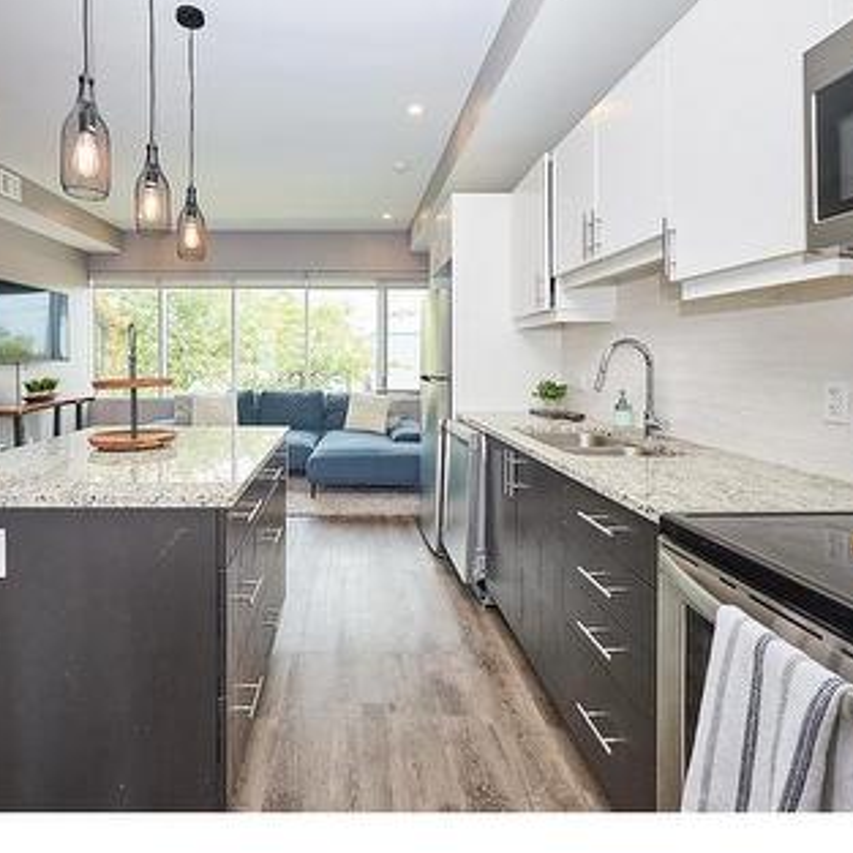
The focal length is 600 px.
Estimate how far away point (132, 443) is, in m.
2.052
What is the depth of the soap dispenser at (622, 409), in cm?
266.6
